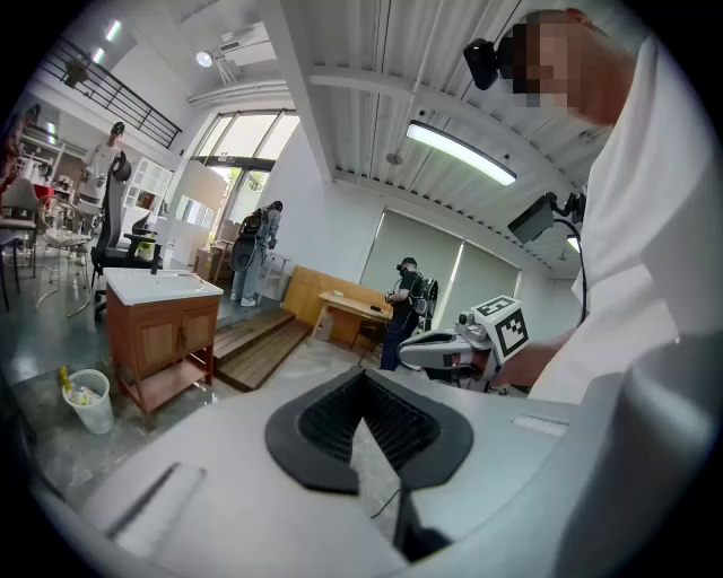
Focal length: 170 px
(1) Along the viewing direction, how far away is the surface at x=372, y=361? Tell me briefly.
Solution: The depth of the surface at x=372, y=361 is 8.1 feet.
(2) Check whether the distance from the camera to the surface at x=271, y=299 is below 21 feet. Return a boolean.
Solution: True
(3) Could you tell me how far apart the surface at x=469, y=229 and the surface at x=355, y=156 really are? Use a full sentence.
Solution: The surface at x=355, y=156 lies at a distance from the surface at x=469, y=229 of about 8.3 feet.
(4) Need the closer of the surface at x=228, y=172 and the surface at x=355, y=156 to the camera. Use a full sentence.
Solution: Between the surface at x=228, y=172 and the surface at x=355, y=156, the one closer to the camera is the surface at x=355, y=156.
